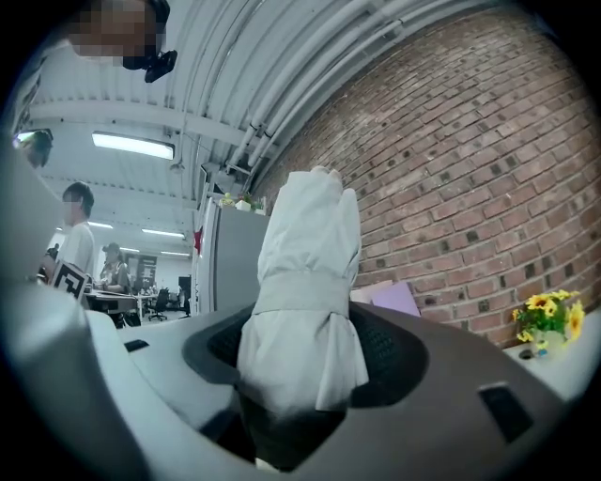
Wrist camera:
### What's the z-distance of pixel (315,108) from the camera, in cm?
112.7

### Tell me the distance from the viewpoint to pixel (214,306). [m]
0.494

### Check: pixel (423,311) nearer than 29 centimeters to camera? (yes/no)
No

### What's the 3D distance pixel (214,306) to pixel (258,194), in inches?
68.7

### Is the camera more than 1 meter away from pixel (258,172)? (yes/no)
Yes

